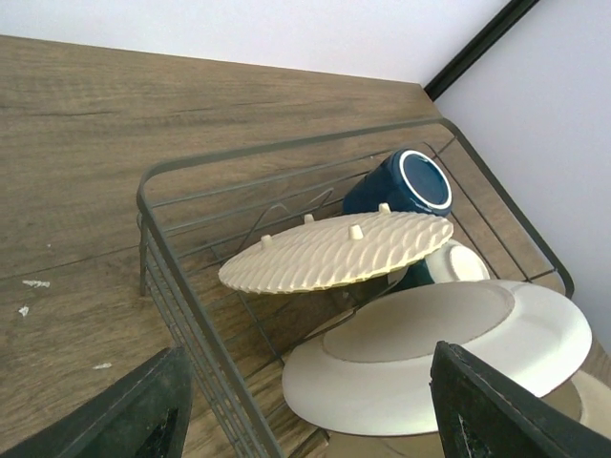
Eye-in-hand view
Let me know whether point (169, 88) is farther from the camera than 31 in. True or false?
False
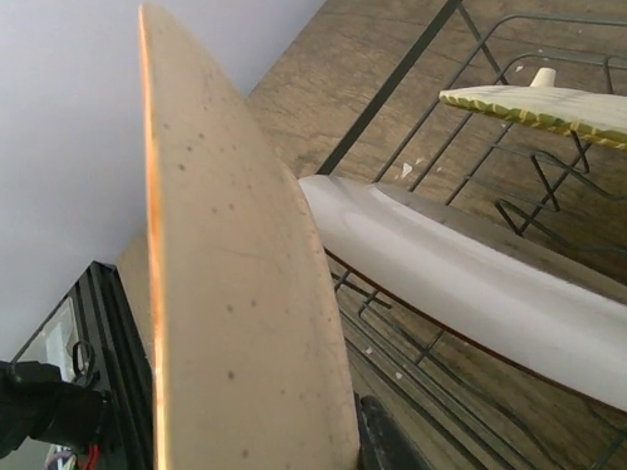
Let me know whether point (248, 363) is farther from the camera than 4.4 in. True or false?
False
